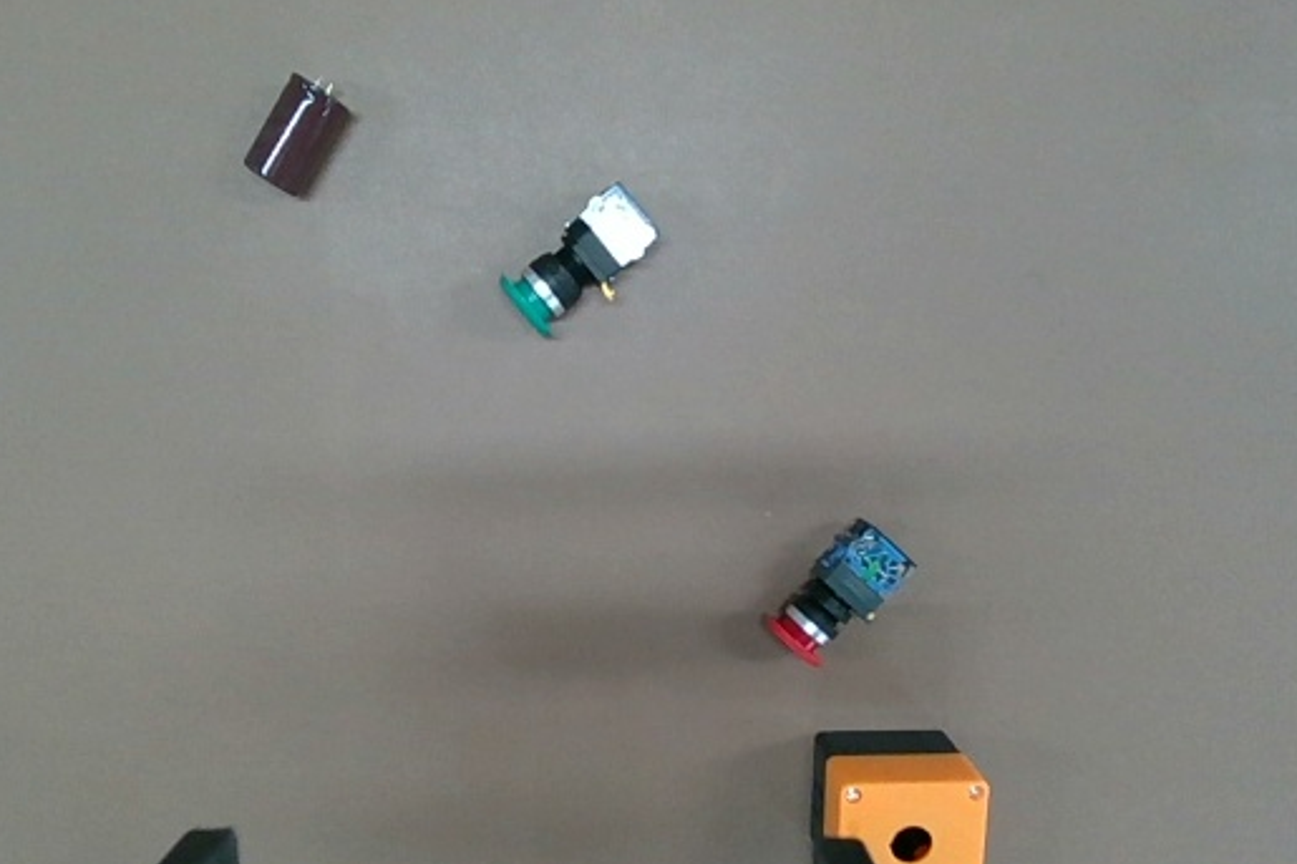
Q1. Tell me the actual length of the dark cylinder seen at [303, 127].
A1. 0.051 metres.

